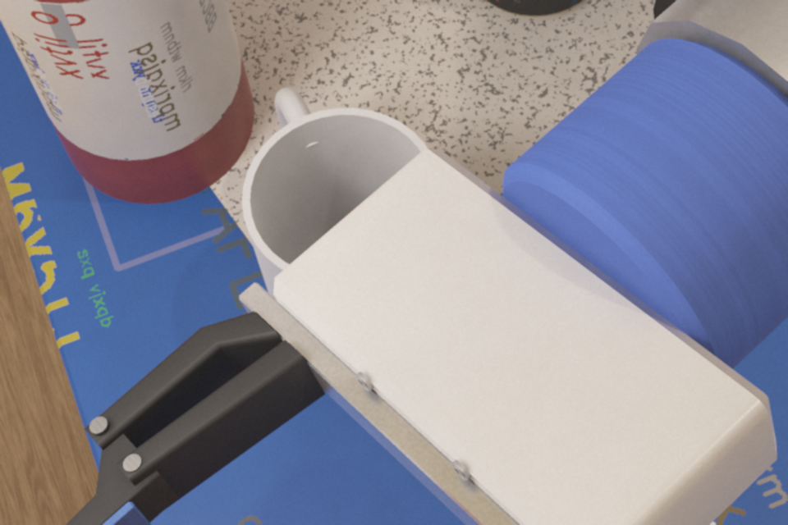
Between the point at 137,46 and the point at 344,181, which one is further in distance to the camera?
the point at 344,181

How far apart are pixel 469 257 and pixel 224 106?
34.0 cm

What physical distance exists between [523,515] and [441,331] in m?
0.050

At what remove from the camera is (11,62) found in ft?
2.542

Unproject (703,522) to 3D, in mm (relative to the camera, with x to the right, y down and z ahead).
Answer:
(66, 55, 352)

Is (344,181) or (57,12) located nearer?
(57,12)

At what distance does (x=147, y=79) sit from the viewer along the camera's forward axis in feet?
2.130

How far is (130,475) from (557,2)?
0.430 meters

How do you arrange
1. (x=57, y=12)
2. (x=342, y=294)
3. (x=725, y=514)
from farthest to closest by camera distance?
1. (x=725, y=514)
2. (x=57, y=12)
3. (x=342, y=294)

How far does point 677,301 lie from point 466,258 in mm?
53

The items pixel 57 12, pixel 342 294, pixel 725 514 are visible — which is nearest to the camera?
pixel 342 294

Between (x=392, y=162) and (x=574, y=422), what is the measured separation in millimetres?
313

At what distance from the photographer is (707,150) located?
35.8cm

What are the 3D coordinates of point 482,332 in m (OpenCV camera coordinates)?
(0.020, 0.016, 0.370)

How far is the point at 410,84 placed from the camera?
75.4 cm

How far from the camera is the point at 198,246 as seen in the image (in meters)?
0.725

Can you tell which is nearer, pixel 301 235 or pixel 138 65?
pixel 138 65

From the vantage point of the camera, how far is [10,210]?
1.797m

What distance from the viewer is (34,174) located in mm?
747

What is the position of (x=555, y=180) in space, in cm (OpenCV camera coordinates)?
(3.6, -1.8, 36.4)

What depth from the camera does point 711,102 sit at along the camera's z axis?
0.362 m

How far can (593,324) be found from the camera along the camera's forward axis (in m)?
0.363

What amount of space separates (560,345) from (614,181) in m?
0.038
